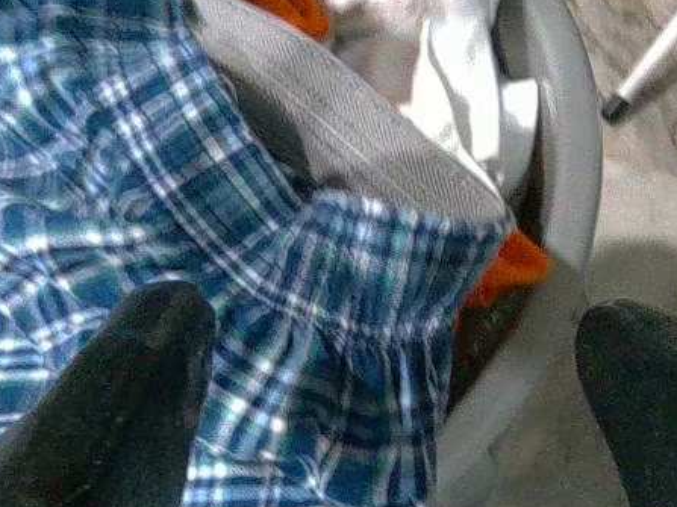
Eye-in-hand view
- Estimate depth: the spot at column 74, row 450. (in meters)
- around 0.061 m
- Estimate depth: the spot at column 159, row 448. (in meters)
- around 0.075 m
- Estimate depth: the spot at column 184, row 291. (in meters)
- around 0.097 m
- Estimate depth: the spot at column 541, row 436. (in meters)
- around 0.727 m
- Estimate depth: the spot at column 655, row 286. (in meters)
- around 0.758 m
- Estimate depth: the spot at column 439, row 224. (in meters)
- around 0.137 m
